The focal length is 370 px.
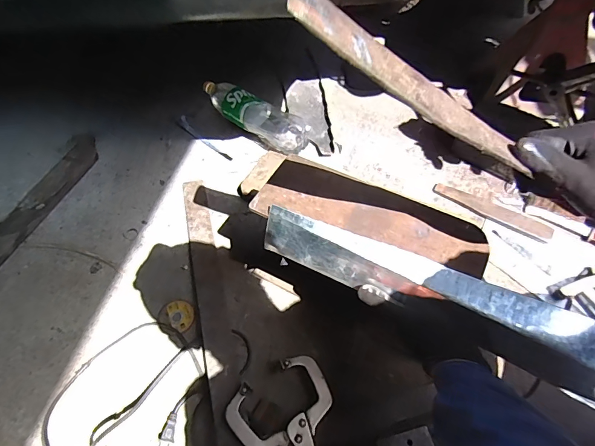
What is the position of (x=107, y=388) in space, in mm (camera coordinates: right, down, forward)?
(-332, 289, 655)

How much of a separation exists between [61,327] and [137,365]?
0.584ft

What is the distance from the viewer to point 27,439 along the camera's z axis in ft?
2.028

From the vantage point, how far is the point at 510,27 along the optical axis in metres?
1.328

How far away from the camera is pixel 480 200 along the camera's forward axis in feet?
2.781

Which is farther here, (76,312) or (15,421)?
(76,312)

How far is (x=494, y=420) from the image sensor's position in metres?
0.330

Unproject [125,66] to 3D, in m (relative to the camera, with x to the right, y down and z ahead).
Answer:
(-0.485, -0.442, 1.056)

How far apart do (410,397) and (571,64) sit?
3.142ft

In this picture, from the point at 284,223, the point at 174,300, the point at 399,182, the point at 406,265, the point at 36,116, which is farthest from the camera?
the point at 36,116

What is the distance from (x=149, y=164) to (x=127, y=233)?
0.208m

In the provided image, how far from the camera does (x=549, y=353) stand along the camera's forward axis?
43.9 centimetres

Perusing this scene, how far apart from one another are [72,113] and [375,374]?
1.026 m

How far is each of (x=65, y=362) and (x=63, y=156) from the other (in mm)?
538

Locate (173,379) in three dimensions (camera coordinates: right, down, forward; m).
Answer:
(-0.217, 0.275, 0.656)

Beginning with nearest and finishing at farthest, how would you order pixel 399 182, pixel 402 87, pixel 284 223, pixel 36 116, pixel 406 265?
pixel 402 87
pixel 406 265
pixel 284 223
pixel 399 182
pixel 36 116

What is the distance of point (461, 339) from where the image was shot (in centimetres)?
47.6

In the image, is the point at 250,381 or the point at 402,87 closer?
the point at 402,87

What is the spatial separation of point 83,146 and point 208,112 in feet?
1.063

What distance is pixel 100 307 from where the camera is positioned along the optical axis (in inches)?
28.99

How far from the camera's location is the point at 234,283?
743 millimetres

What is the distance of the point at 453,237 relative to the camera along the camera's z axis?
0.512m

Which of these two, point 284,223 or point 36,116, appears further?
point 36,116
